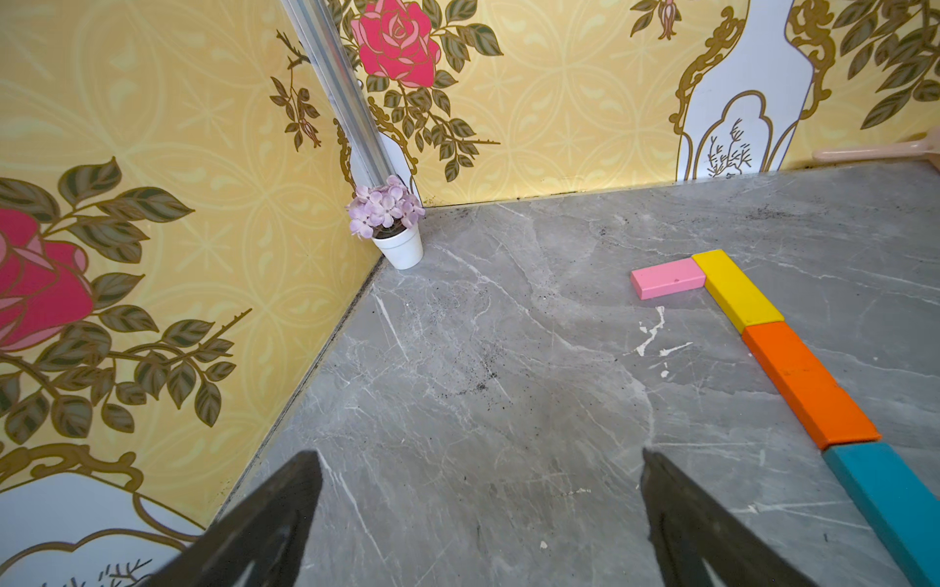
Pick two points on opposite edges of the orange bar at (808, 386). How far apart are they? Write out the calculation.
True span ≈ 3.6 cm
Opposite edges: (788, 403), (827, 371)
Span in pixels = √((827 − 788)² + (403 − 371)²) = 50 px
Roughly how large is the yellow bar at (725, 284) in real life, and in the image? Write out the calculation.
True span ≈ 8.6 cm
Opposite edges: (697, 254), (761, 323)
Span in pixels = √((761 − 697)² + (323 − 254)²) = 94 px
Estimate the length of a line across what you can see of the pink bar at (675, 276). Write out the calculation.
True span ≈ 6.5 cm
Opposite edges: (634, 286), (701, 270)
Span in pixels = √((701 − 634)² + (286 − 270)²) = 69 px
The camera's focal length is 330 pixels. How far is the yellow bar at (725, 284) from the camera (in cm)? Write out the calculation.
Depth = focal length × true span ÷ span in pixels = 330 × 8.6 ÷ 94 = 30.2 cm
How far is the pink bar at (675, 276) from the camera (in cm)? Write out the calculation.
Depth = focal length × true span ÷ span in pixels = 330 × 6.5 ÷ 69 = 31.1 cm
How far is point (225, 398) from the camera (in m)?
0.358
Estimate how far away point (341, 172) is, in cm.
52.8
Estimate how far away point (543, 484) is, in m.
0.244
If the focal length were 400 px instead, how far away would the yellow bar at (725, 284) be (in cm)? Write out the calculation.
Depth = focal length × true span ÷ span in pixels = 400 × 8.6 ÷ 94 = 36.6 cm
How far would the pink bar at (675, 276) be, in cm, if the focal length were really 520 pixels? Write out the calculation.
Depth = focal length × true span ÷ span in pixels = 520 × 6.5 ÷ 69 = 49.0 cm
